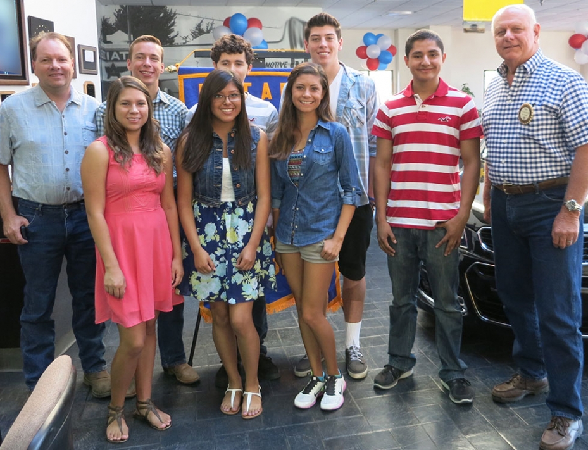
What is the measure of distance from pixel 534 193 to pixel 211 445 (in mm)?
1758

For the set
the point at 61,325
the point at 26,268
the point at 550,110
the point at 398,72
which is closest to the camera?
the point at 550,110

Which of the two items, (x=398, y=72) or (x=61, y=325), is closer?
(x=61, y=325)

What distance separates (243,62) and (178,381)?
1.74m

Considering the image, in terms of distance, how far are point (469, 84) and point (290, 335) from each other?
1465 centimetres

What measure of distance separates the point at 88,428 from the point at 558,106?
249 centimetres

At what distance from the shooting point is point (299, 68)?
93.1 inches

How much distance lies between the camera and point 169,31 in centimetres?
1136

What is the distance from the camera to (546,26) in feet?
50.7

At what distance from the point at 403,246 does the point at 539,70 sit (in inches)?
38.6

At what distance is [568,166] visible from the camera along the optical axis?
218 centimetres

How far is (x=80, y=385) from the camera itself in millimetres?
2835

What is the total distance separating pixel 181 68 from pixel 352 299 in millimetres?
1837

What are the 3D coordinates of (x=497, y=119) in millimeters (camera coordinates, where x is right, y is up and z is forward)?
(901, 469, 2336)

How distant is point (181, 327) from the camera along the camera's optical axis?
9.74 feet

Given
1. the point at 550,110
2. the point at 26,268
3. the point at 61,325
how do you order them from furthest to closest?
the point at 61,325 → the point at 26,268 → the point at 550,110

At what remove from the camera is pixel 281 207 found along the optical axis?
249cm

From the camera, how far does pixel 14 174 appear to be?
2568 millimetres

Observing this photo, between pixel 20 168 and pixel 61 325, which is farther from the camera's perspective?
pixel 61 325

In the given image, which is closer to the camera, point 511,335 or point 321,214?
point 321,214

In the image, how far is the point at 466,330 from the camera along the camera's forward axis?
3.44m

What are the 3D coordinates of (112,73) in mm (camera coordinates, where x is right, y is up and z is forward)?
(-3833, 3217, 11143)

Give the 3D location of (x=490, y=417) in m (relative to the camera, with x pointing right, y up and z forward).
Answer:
(0.92, -0.90, 2.45)
